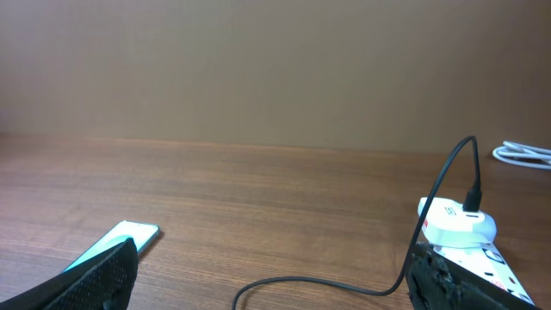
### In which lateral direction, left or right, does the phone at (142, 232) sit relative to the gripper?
left

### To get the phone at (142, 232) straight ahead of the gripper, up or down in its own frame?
down

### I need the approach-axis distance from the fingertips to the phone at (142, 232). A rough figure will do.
9 inches

